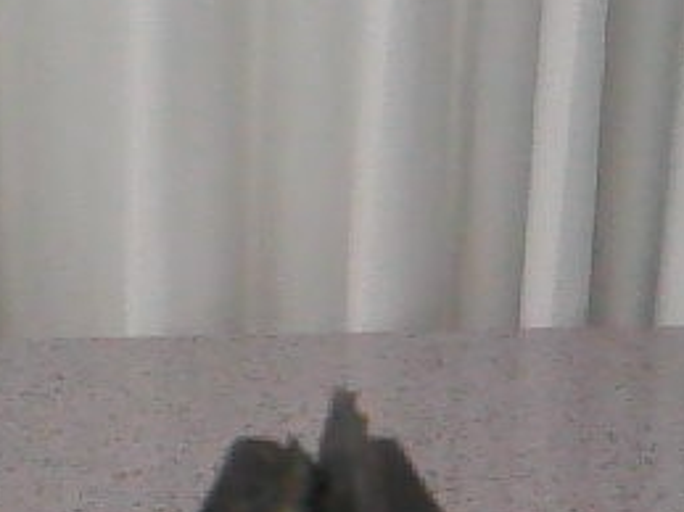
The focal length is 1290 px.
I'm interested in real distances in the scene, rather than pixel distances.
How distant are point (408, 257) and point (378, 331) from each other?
0.162ft

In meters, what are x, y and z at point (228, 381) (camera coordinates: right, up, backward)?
(-0.062, -0.068, -0.701)

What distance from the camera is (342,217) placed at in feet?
2.549

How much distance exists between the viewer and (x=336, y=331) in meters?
0.795

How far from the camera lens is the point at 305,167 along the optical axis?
76.5 cm

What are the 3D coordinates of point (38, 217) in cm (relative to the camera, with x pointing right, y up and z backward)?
(-17.8, 2.2, -75.5)

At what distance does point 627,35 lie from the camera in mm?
768

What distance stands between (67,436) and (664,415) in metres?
0.302

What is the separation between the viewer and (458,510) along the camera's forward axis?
56.2cm

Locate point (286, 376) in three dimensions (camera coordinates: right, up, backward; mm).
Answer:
(-31, -66, -712)

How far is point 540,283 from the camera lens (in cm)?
79.6

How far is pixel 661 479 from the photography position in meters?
0.600

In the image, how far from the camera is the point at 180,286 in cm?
76.0

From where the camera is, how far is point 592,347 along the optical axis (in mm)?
771

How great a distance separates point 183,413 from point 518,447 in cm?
16.9

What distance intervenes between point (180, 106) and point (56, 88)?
0.072 m
